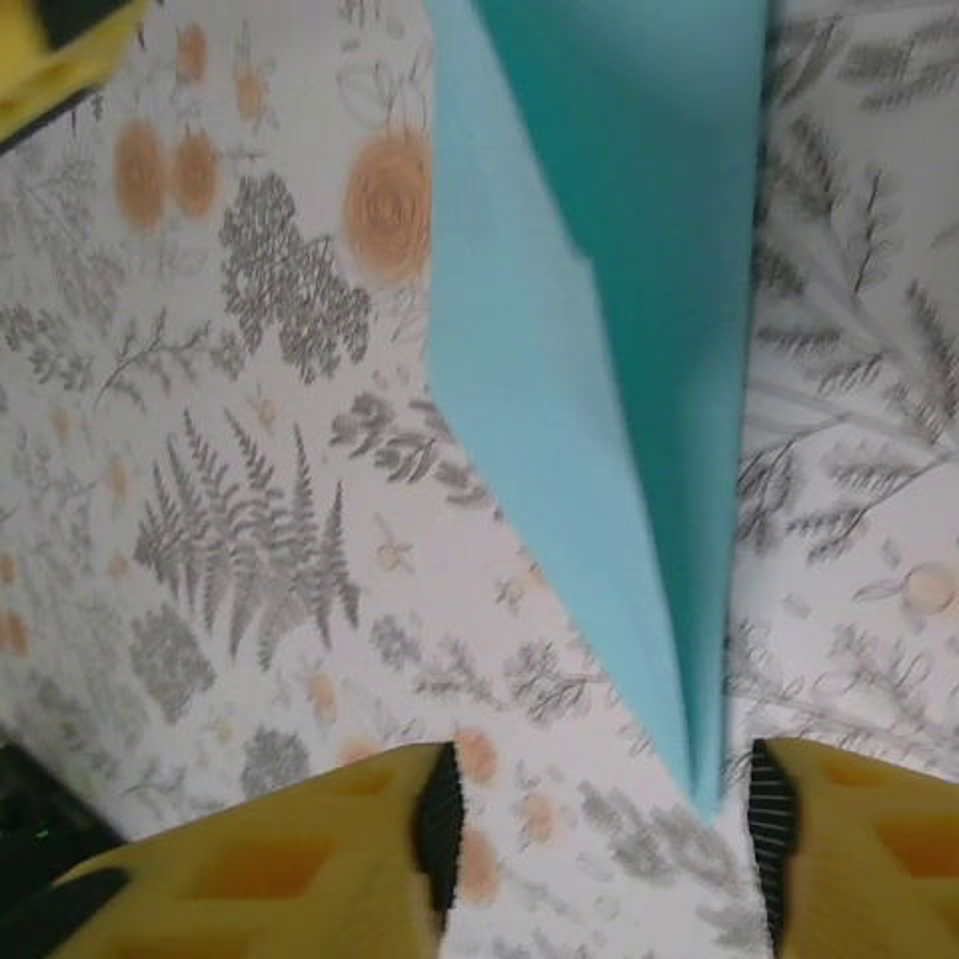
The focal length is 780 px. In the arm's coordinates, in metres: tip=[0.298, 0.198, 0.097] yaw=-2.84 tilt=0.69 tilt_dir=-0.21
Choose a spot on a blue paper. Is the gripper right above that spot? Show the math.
Blue paper: pixel (598, 120)
Going straight down, the gripper lands at: (842, 606)
Error right in the picture ≈ -0.055 m
Error up in the picture ≈ 0.106 m
Picture right, in the arm's axes = (cos(yaw), sin(yaw)) = (cos(-2.84), sin(-2.84)) = (-0.955, -0.297)
Picture up, in the arm's axes = (-sin(yaw), cos(yaw)) = (0.297, -0.955)
Move = error right × picture right + error up × picture up = -0.055 × (-0.955, -0.297) + 0.106 × (0.297, -0.955) = (0.084, -0.085) m
New position = tip + move = (0.298, 0.198) + (0.084, -0.085) = (0.382, 0.113) m
Length of the move = √(0.084² + (-0.085)²) = 0.120 m
Lined up (within 0.02 m)? 0.120 ≥ 0.02, so no
